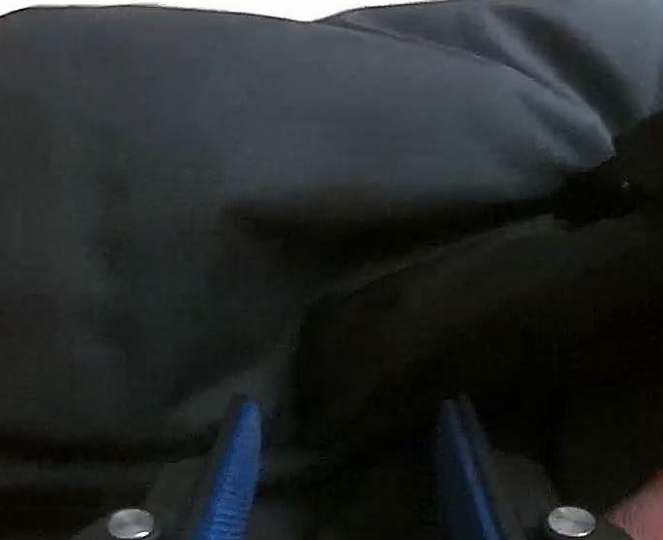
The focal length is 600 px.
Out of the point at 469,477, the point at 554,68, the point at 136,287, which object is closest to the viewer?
the point at 469,477

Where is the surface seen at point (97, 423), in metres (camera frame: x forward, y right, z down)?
(0.120, -0.051, 0.033)

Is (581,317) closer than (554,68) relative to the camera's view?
Yes

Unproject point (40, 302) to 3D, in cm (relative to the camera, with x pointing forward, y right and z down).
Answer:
(11.6, -6.1, 0.7)

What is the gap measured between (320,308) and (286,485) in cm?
4.5

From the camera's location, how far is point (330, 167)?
0.14 metres

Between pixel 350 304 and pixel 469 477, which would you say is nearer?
pixel 469 477

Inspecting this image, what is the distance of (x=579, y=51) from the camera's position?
20.0 cm

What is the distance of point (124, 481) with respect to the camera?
12.3 cm

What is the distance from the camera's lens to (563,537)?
7.2 cm

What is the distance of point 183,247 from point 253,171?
24 mm

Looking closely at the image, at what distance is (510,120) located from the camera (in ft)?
0.56

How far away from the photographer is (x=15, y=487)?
0.12 metres

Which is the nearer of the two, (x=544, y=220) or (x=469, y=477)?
(x=469, y=477)

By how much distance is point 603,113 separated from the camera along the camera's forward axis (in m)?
0.20

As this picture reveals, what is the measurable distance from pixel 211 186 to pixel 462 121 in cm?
7.5

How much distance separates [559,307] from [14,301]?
12.0 centimetres

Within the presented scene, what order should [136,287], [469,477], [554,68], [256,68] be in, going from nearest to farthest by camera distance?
[469,477] → [136,287] → [256,68] → [554,68]

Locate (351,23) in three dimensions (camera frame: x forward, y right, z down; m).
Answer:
(0.195, 0.007, -0.085)

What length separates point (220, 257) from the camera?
0.13 meters

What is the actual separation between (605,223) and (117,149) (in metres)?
0.12

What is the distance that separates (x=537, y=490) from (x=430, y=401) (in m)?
0.05

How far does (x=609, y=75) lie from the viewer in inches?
7.84
